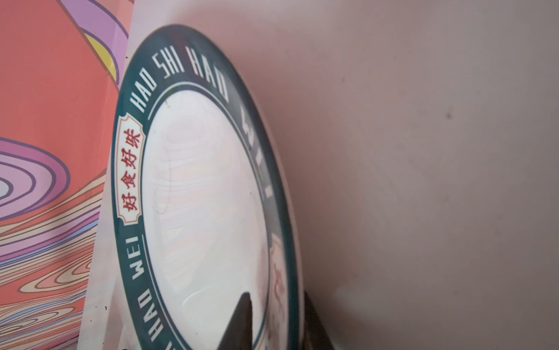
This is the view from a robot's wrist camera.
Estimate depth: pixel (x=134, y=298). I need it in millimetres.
around 186 mm
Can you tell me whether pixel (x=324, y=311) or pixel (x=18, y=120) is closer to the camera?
pixel (x=324, y=311)
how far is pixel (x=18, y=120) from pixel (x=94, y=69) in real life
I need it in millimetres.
around 100 mm
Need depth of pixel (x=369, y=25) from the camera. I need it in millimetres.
around 71 mm
